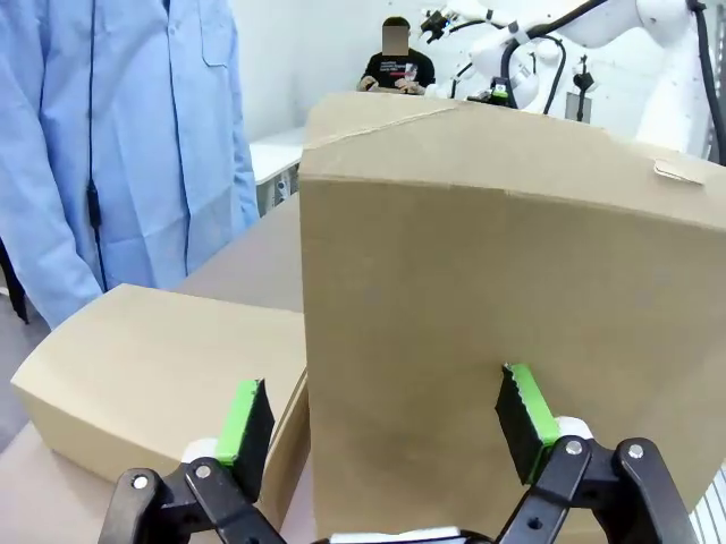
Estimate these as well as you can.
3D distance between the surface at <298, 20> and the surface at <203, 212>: 118 inches
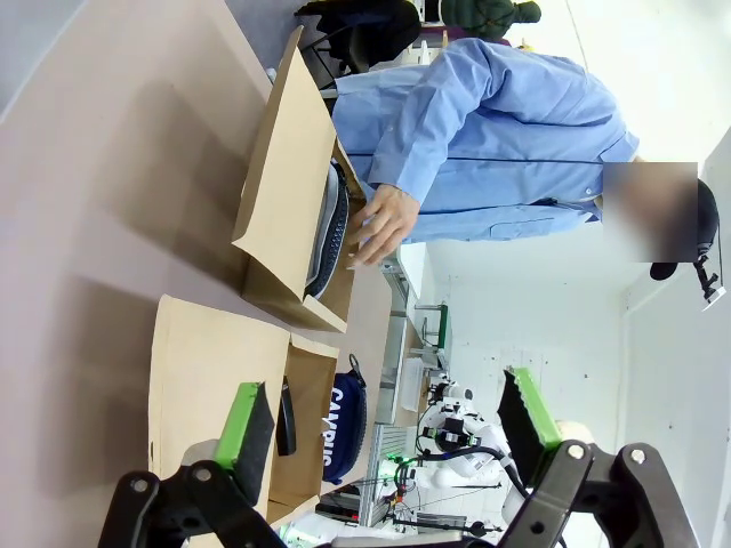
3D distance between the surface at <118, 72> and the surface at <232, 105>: 7 inches
